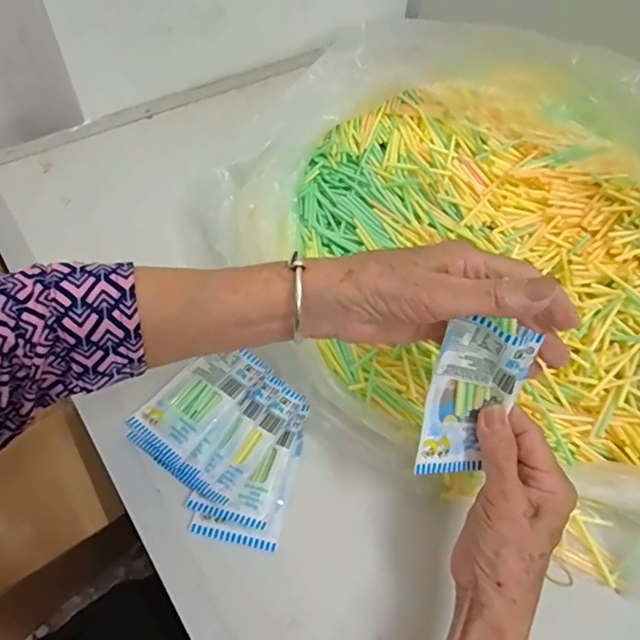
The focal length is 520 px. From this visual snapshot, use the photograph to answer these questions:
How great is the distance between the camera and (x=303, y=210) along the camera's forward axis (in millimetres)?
493

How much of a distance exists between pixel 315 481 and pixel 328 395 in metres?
0.067

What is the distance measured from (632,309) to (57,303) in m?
0.426

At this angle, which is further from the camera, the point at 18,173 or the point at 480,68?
the point at 18,173

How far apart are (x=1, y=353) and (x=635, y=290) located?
0.463 metres

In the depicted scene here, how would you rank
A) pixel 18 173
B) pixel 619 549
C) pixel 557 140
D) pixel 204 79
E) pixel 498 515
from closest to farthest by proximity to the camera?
pixel 498 515
pixel 619 549
pixel 557 140
pixel 18 173
pixel 204 79

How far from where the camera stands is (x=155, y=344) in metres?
0.305

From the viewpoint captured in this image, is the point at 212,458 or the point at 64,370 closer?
the point at 64,370

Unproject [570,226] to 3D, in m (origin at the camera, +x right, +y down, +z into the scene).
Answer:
(0.225, -0.084, 0.466)

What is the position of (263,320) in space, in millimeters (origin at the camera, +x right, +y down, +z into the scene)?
(-33, 0, 302)

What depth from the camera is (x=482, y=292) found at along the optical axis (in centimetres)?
27.2

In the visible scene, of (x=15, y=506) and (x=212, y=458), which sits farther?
(x=15, y=506)

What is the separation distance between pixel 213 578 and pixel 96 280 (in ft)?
0.742

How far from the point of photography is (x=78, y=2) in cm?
54.0

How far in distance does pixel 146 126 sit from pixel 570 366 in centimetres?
55.1

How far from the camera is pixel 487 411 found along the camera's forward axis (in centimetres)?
32.2

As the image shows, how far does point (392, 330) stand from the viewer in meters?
0.315

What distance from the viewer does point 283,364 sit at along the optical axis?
1.419 ft

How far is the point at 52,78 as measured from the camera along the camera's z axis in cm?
80.4

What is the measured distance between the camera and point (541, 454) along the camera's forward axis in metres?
0.313

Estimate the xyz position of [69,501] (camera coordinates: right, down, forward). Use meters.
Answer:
(-0.253, 0.184, 0.525)

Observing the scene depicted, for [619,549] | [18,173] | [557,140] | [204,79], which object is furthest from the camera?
[204,79]

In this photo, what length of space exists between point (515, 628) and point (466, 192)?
1.159 ft
